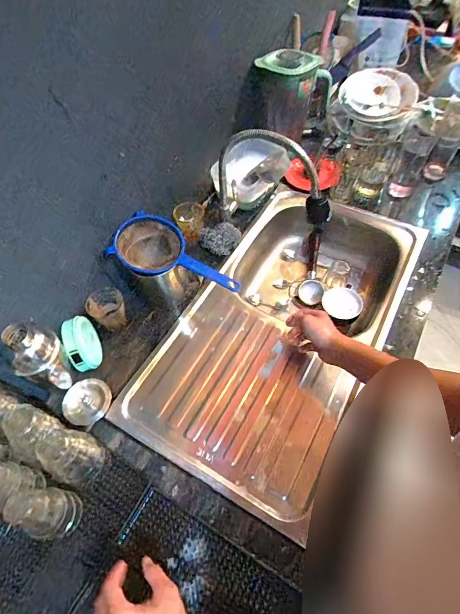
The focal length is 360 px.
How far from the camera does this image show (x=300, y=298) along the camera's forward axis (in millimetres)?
950

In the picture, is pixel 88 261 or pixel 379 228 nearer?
pixel 88 261

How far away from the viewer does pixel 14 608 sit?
1.632ft

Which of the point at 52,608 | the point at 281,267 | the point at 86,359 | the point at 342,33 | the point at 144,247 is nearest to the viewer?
the point at 52,608

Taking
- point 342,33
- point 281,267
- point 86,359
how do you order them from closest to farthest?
point 86,359 < point 281,267 < point 342,33

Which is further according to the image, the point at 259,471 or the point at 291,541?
the point at 259,471

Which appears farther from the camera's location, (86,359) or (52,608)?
(86,359)

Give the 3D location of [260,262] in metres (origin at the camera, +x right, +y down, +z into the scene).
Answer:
(0.092, -0.134, 1.068)

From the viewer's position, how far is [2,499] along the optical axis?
19.60 inches

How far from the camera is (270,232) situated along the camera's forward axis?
1038 mm

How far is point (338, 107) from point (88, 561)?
1192mm

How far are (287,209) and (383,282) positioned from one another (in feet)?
1.048

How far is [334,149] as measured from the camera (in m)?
1.052

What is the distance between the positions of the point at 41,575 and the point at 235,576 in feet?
0.927

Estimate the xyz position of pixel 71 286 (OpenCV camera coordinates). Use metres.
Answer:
(-0.313, -0.041, 0.707)

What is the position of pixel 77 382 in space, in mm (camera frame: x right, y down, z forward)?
(-294, 145, 688)

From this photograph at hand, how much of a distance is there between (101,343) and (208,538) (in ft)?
1.318

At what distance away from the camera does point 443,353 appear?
1.781 meters

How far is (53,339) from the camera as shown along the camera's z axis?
0.608 meters

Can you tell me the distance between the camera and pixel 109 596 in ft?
1.326

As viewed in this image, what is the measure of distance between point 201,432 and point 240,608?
0.248m

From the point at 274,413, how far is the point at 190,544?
24.3cm

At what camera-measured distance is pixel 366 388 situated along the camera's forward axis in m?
0.622
